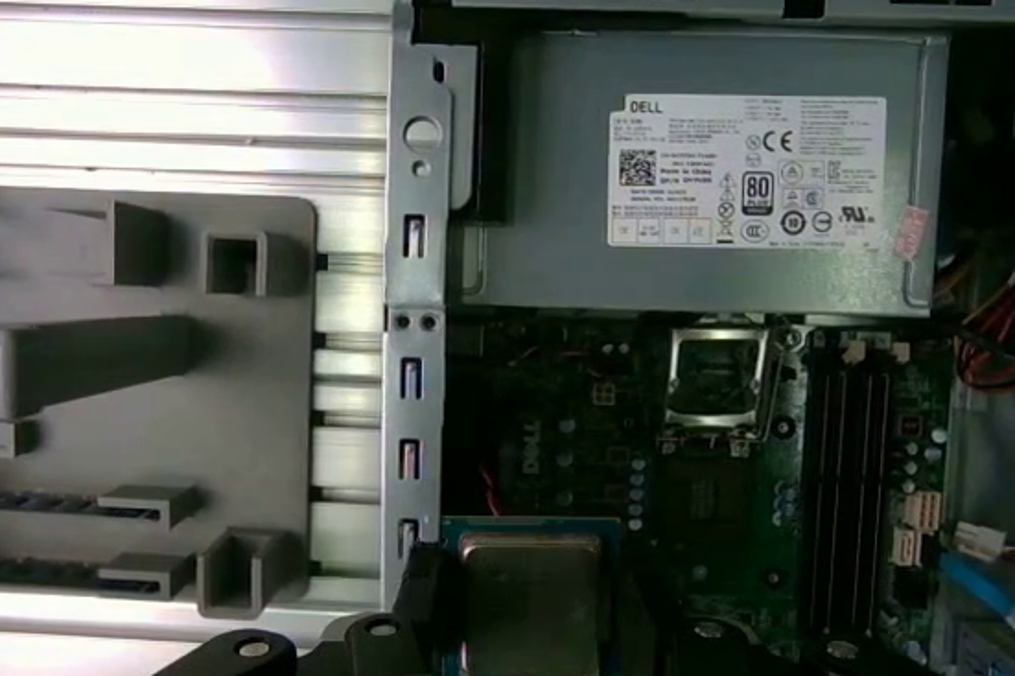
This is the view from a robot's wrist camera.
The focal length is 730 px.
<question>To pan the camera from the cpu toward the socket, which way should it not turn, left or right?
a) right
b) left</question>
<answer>b</answer>
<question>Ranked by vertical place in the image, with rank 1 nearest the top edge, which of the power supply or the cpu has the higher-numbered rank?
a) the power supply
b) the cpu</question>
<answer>b</answer>
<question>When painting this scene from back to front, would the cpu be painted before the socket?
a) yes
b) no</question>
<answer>b</answer>
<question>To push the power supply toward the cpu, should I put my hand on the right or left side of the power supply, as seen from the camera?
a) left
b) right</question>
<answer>b</answer>
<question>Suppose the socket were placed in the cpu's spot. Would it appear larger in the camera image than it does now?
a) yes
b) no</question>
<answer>a</answer>
